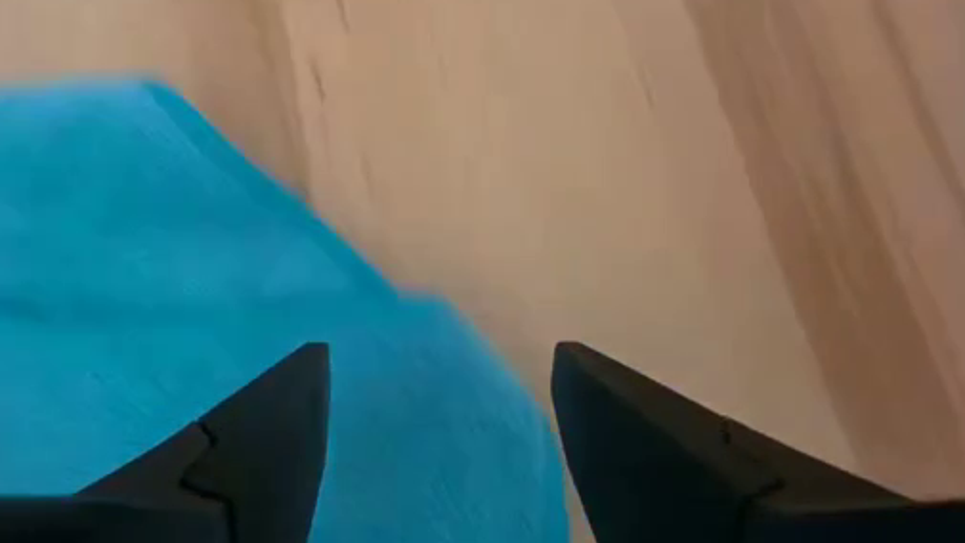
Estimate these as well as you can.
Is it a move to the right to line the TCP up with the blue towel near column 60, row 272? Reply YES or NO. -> NO
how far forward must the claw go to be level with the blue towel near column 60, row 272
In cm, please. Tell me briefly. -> 5.0 cm along the approach axis.
